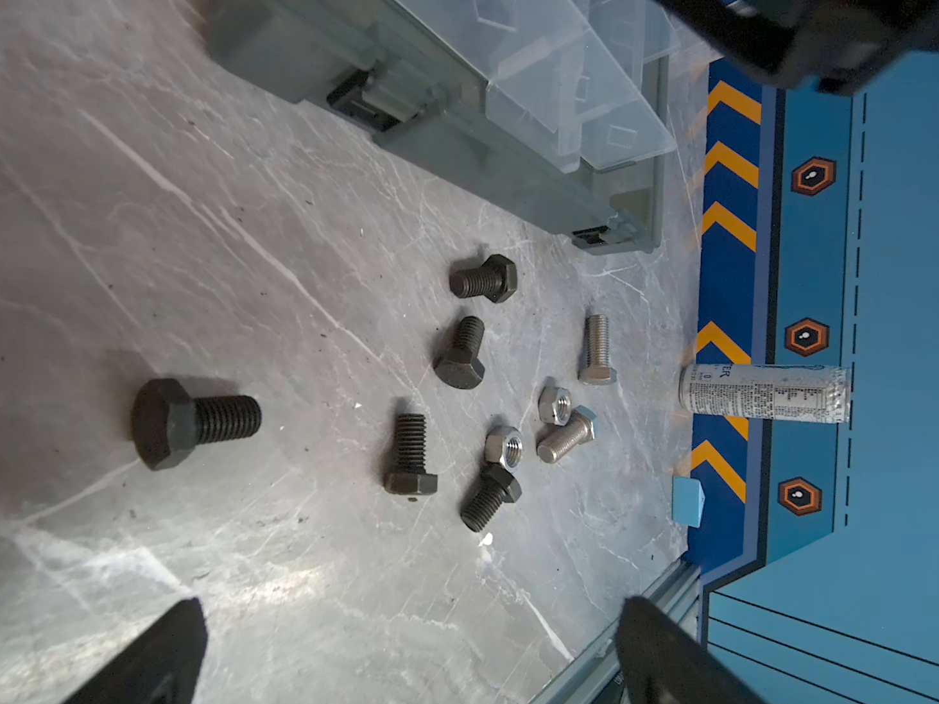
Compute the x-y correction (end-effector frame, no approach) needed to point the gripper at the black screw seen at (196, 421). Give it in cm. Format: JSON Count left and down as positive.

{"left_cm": 6.1, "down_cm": -2.2}

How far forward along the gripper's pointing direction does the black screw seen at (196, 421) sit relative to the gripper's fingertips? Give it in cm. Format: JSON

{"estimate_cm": 4.5}

